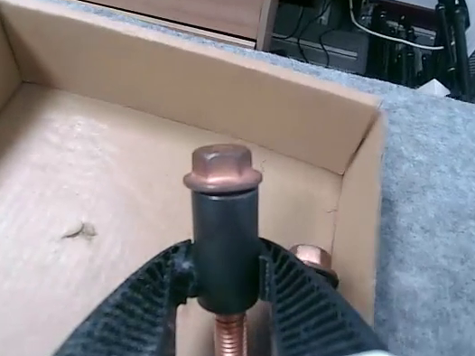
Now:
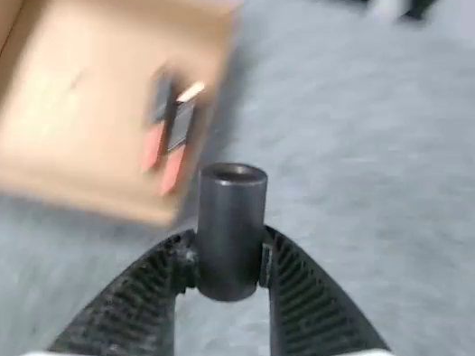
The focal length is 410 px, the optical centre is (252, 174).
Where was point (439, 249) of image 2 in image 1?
out of view
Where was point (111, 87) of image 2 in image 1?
hidden
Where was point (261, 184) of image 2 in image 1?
moved
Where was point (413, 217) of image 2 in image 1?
out of view
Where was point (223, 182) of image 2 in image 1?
moved
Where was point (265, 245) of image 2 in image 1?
on the gripper
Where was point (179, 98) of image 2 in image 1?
hidden
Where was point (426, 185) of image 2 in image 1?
out of view
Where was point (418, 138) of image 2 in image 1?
out of view
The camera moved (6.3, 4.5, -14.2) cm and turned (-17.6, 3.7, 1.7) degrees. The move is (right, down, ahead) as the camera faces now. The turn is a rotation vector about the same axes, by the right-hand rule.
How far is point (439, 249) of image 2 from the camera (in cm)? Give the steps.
Same point in image 1: out of view, so can't triangulate
Depth: about 30.3 cm
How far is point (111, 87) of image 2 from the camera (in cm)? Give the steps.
Same point in image 1: hidden, so can't triangulate
Depth: about 29.3 cm
